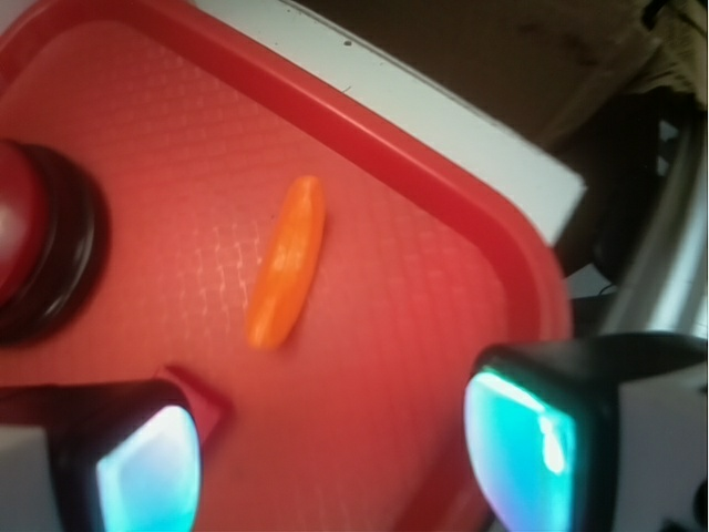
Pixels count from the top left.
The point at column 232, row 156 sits 158 millimetres from the camera.
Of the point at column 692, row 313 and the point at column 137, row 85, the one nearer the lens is the point at column 692, row 313.
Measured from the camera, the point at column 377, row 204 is 155 millimetres away.
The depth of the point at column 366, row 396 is 141 millimetres.
